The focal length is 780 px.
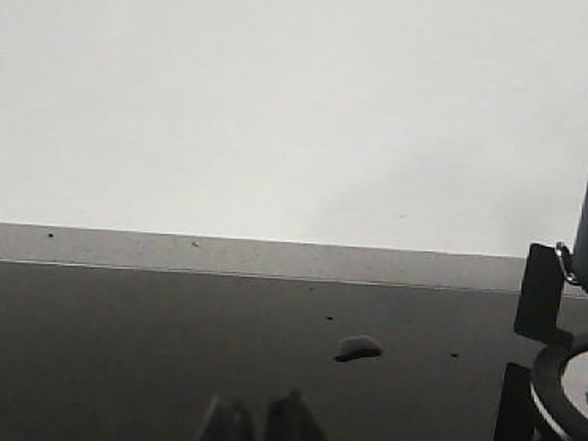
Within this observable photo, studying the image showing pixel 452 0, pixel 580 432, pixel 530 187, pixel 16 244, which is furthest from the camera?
pixel 530 187

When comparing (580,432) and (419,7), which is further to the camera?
(419,7)

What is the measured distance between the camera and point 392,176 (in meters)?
0.584

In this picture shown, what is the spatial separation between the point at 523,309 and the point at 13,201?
0.359 metres

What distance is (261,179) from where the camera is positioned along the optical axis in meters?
0.574

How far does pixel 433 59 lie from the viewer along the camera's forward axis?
0.563 m

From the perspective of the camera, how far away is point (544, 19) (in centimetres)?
56.4

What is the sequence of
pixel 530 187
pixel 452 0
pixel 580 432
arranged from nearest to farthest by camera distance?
pixel 580 432, pixel 452 0, pixel 530 187

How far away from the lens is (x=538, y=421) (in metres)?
0.351

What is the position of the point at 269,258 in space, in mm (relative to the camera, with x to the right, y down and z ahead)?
(-17, 27, 545)

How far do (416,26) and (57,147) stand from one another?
0.879 feet

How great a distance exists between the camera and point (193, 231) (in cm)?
57.9

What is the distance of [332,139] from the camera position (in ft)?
1.875

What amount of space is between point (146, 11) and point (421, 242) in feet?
0.864

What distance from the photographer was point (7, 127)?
1.777ft

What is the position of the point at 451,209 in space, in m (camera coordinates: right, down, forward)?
(0.119, -0.008, 0.595)

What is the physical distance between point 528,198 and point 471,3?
151 mm

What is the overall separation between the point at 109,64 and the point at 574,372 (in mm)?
355

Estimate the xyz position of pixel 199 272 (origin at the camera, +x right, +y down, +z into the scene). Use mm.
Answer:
(-61, 34, 502)

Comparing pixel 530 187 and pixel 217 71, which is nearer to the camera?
pixel 217 71

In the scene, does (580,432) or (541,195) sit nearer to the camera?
(580,432)

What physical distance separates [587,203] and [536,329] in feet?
0.299

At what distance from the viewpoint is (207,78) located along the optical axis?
54.9 centimetres
